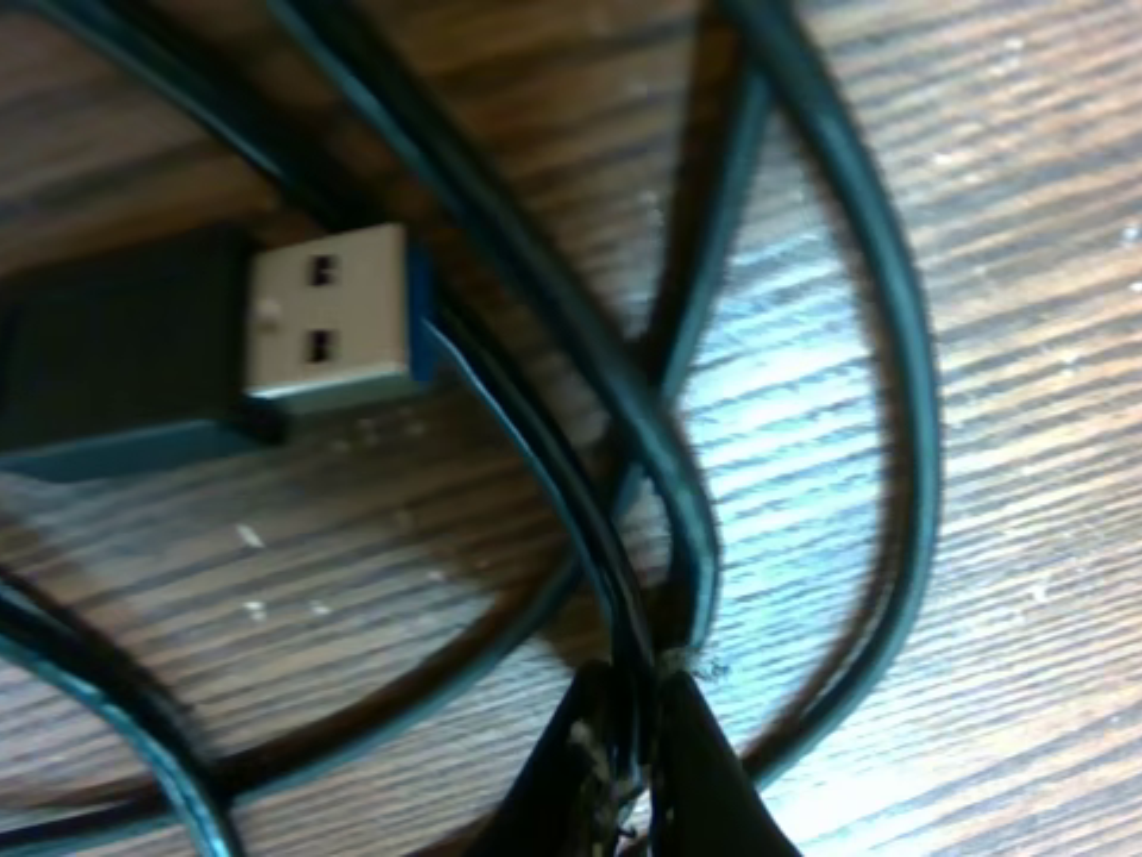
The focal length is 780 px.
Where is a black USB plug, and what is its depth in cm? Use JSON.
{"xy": [136, 360], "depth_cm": 5.6}
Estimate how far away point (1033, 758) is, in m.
0.128
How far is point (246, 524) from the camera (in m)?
0.080
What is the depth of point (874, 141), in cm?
6.7
